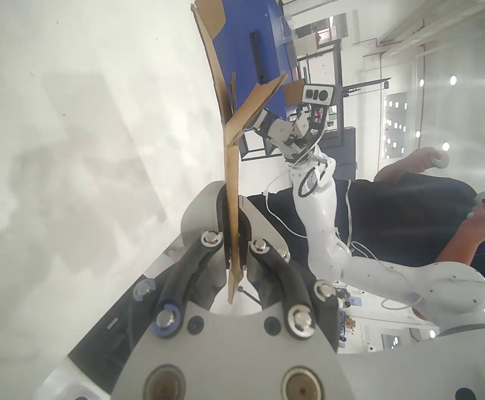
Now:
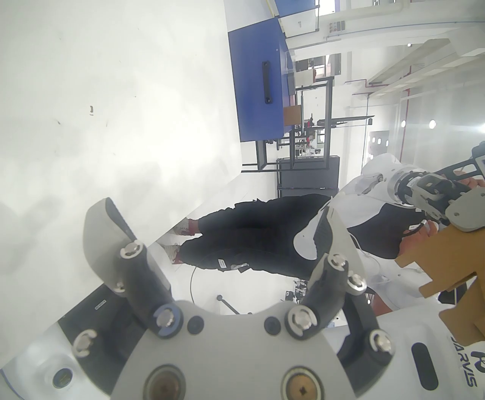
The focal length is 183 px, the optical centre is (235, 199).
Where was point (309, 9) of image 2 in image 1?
out of view
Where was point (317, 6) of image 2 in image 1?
out of view
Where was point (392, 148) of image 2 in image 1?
[412, 111]
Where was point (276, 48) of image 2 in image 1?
[264, 13]
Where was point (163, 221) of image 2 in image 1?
[138, 259]
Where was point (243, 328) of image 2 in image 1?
on the gripper
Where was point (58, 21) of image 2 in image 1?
out of view
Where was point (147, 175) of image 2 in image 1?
[104, 211]
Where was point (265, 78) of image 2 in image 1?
[256, 52]
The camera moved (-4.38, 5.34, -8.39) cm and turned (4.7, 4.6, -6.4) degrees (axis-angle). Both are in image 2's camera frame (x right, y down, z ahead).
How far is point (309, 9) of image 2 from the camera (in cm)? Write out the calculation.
Match in image 1: out of view, so can't triangulate
Depth ≈ 379.0 cm
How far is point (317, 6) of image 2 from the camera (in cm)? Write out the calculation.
Match in image 1: out of view, so can't triangulate
Depth ≈ 373.5 cm
